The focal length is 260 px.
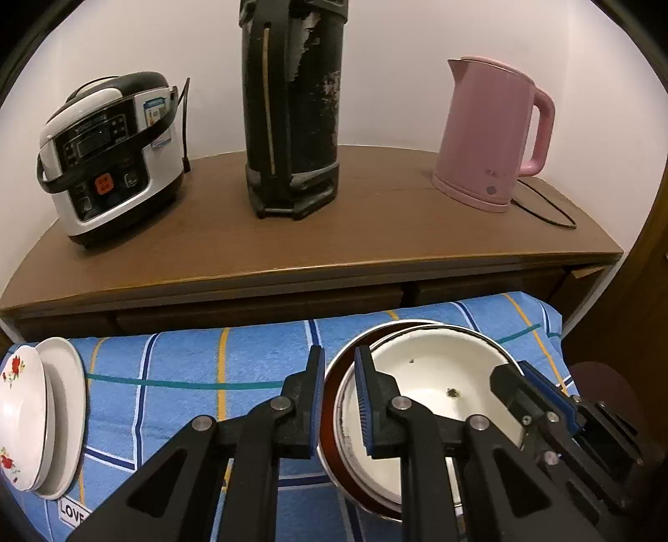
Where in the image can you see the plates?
(25,421)

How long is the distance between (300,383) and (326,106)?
24.7 centimetres

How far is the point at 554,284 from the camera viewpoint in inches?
13.36

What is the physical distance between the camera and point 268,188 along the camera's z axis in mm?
242

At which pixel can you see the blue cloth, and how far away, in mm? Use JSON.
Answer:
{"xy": [200, 367], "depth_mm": 187}

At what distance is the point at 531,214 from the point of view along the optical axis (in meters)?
0.35

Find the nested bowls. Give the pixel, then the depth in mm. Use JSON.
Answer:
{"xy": [434, 375], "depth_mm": 163}

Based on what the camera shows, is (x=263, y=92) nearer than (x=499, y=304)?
Yes

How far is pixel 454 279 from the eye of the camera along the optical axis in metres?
0.27

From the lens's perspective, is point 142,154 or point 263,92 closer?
point 263,92

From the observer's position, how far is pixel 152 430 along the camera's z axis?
0.14 m

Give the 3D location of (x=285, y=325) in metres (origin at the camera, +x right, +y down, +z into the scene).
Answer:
(-0.047, 0.035, 0.231)

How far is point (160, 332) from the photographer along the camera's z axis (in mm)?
228

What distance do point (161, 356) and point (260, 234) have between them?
15.4cm

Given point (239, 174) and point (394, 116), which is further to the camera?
point (394, 116)

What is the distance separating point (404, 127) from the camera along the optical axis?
49.8cm

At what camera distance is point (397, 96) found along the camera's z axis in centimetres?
44.1

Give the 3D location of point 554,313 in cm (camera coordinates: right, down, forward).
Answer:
(31.5, 3.8, 27.2)

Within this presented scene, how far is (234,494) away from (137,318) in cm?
26.0
